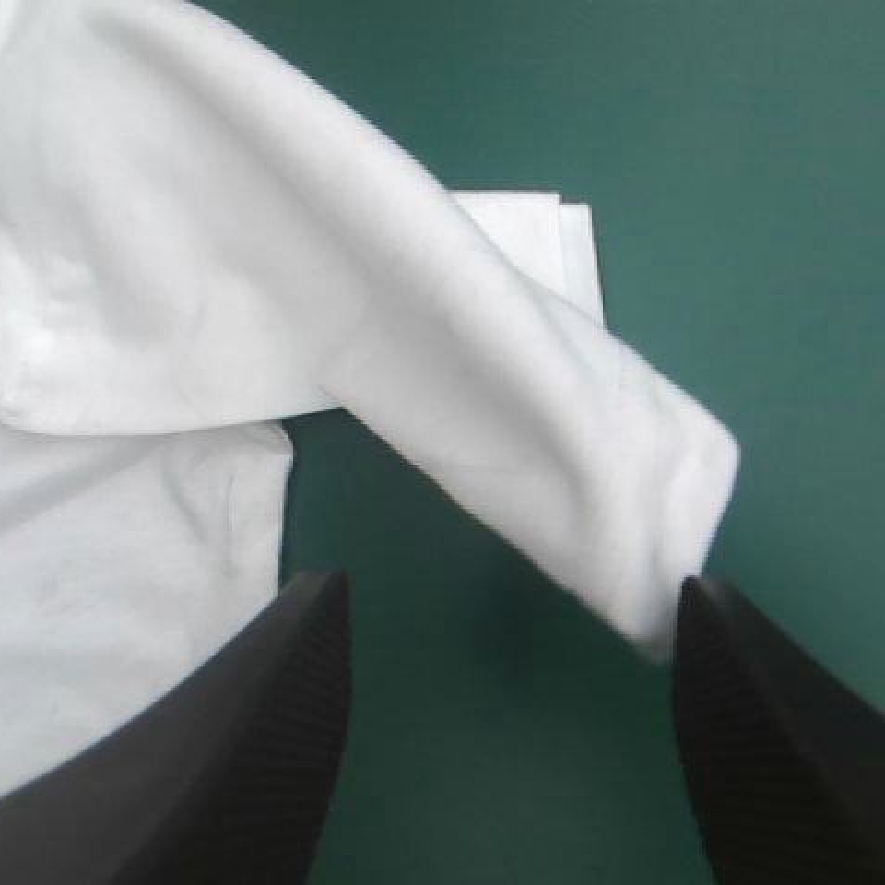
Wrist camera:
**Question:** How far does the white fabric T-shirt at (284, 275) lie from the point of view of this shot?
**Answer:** 19 centimeters

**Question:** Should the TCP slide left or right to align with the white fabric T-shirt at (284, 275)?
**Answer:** Left

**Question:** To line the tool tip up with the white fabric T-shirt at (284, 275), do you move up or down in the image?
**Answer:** Up

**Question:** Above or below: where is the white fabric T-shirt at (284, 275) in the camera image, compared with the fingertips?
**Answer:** Above

